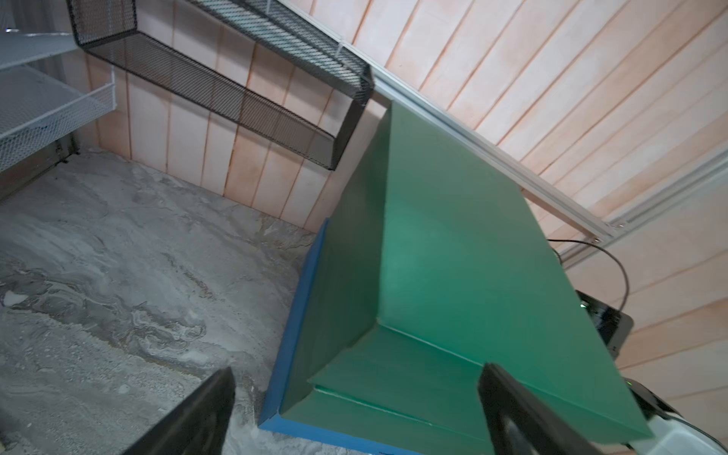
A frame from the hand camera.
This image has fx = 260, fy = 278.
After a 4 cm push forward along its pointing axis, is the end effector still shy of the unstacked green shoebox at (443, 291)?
yes

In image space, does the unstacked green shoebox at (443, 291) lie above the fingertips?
yes

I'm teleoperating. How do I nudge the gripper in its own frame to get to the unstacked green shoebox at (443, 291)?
6.0 cm right, then 2.6 cm down, then 7.9 cm forward

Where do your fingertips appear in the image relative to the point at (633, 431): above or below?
above

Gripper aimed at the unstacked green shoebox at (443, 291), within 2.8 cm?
no

